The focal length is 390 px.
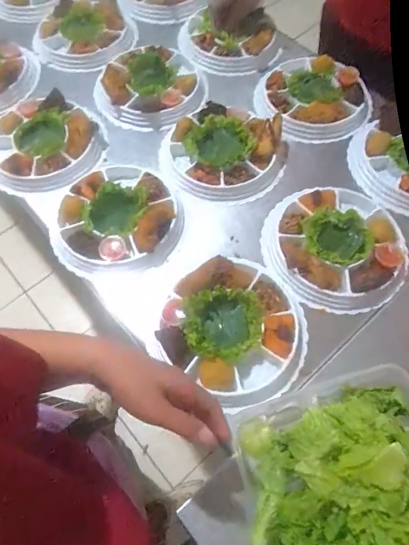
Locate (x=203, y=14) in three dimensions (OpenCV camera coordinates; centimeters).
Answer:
(-0.2, -58.8, 89.8)

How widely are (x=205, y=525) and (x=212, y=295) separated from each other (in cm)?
28.4

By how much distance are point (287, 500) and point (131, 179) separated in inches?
21.24

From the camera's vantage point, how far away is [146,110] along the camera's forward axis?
0.757m

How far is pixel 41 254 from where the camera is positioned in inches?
64.24

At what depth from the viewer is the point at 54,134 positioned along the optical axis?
2.354 ft

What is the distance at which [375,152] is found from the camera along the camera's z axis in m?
0.705

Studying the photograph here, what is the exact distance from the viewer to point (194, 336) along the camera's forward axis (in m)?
0.528

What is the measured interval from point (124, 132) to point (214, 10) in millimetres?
328

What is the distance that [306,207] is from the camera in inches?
25.22

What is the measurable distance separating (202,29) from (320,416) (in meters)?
0.870

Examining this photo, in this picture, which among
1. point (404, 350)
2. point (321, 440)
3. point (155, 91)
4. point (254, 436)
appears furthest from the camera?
point (155, 91)

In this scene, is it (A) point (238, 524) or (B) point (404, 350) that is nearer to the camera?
(A) point (238, 524)

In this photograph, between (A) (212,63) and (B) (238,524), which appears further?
(A) (212,63)

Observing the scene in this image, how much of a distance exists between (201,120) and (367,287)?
16.27 inches

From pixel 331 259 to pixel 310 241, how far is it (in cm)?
4.4

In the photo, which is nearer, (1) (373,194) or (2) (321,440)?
(2) (321,440)

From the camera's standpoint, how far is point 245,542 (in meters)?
0.445

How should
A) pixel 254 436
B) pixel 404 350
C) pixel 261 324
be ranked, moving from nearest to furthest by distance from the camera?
pixel 254 436
pixel 261 324
pixel 404 350

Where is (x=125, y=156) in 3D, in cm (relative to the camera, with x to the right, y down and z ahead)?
(-16.6, -24.3, 82.1)

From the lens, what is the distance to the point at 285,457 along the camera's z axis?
0.456m

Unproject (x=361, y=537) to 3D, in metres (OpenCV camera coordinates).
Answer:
(0.157, 0.266, 0.395)

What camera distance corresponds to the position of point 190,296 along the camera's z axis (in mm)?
558
